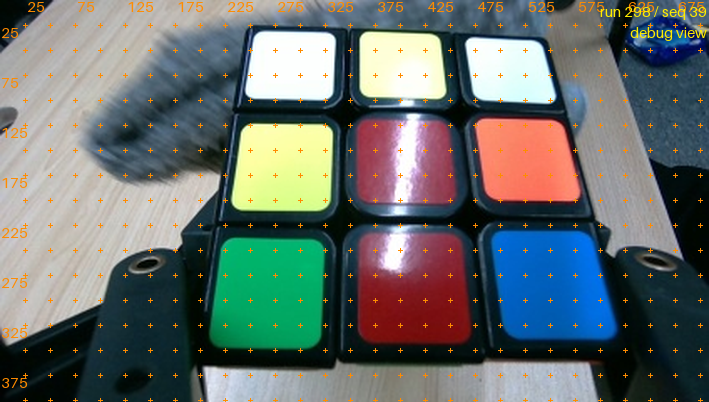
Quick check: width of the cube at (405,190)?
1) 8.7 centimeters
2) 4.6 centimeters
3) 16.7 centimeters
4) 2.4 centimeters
4
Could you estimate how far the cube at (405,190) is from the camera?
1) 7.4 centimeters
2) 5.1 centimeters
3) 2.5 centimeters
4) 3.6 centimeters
1
